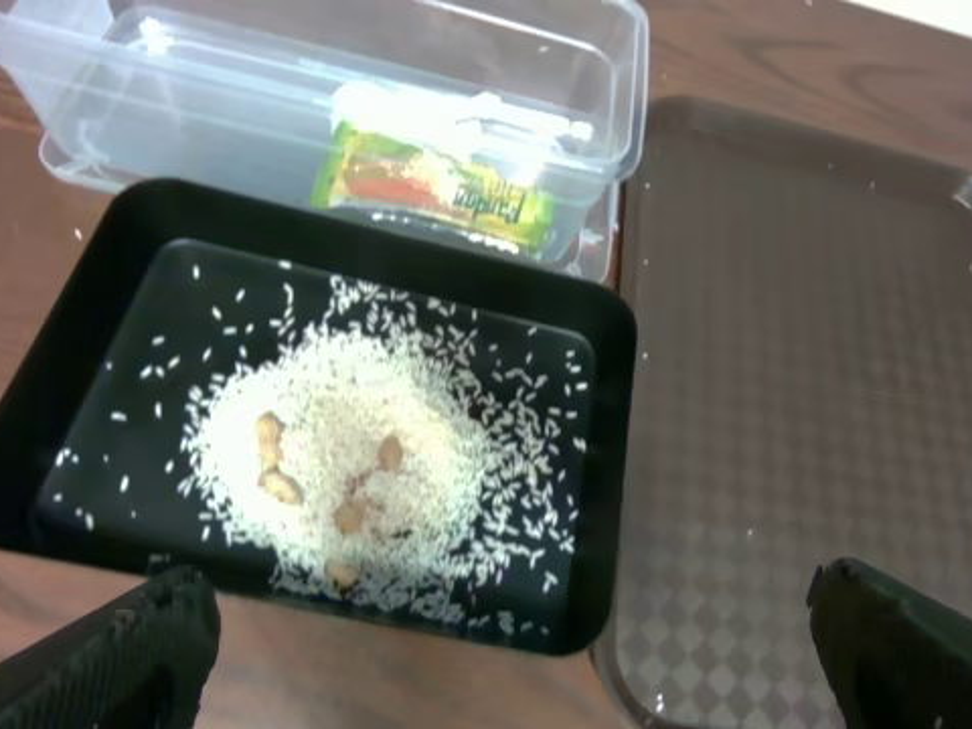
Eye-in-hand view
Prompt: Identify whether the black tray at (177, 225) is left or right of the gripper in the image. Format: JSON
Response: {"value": "left"}

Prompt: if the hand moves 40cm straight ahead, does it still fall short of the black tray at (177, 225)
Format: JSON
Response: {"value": false}

